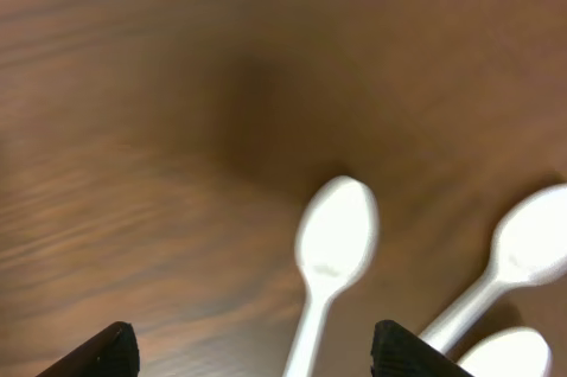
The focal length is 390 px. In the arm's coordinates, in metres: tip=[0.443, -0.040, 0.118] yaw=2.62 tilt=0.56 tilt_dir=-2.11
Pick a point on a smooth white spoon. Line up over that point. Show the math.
Smooth white spoon: pixel (508, 360)
Spot straight below the gripper: (245, 301)
Error right in the image ≈ 0.149 m
Error up in the image ≈ -0.033 m
Image right, in the arm's axes = (cos(yaw), sin(yaw)) = (cos(2.62), sin(2.62)) = (-0.867, 0.498)
Image up, in the arm's axes = (-sin(yaw), cos(yaw)) = (-0.498, -0.867)
Move = error right · image right + error up · image up = 0.149 · (-0.867, 0.498) + (-0.033) · (-0.498, -0.867) = (-0.113, 0.103) m
Target = tip + move = (0.443, -0.040) + (-0.113, 0.103) = (0.330, 0.063) m
Length of the move = √((-0.113)² + 0.103²) = 0.153 m
Already lined up (within 0.02 m)? 0.153 ≥ 0.02, so no
